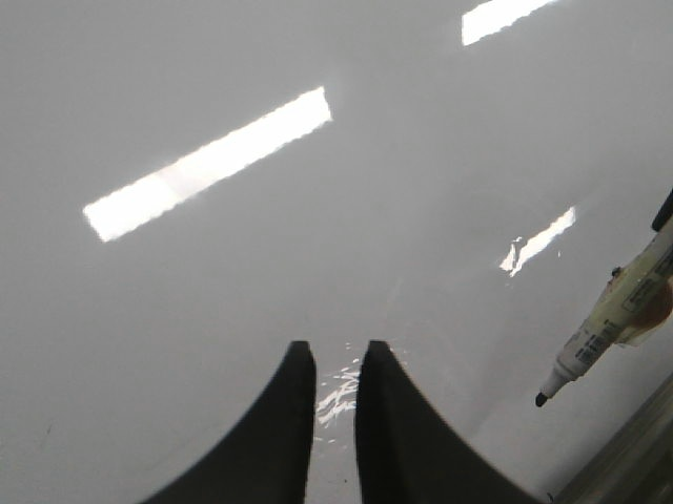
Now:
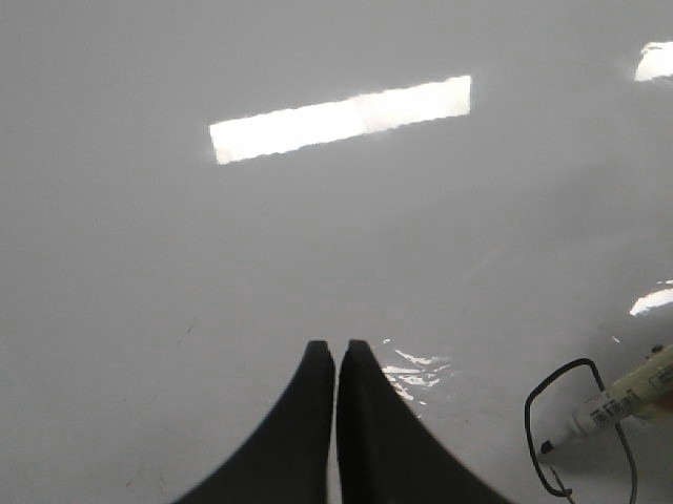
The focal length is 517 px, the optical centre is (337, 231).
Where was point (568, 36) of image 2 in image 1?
[338, 60]
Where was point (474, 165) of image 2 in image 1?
[288, 196]
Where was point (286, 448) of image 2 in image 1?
on the gripper
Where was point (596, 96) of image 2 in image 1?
[376, 103]
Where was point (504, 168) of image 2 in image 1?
[315, 191]
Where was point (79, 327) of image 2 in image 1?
out of view
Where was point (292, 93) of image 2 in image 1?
[98, 187]
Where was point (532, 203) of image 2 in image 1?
[348, 212]
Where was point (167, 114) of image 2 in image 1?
out of view
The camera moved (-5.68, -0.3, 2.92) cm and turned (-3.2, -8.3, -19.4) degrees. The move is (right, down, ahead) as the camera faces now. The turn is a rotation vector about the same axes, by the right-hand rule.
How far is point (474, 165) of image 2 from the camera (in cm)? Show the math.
Same point in image 1: (288, 196)
Lens distortion: small
With the camera's turn undone = (288, 196) rotated by (3.2, 8.3, 19.4) degrees = (381, 166)
Shift in x = 381 − 474 = -93 px
Pixels from centre = 381 − 337 = 44 px
Depth = (focal length × move right − pixels from centre × move ahead) / shift = (517 × (-5.68) − 44 × 2.92) / (-93) = (-2936.56 − 128.48) / (-93) = -3065.04 / (-93) = 33.0 cm
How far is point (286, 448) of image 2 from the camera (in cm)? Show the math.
Same point in image 1: it moves with the camera, so can't triangulate
Depth by eye ≈ 7.2 cm
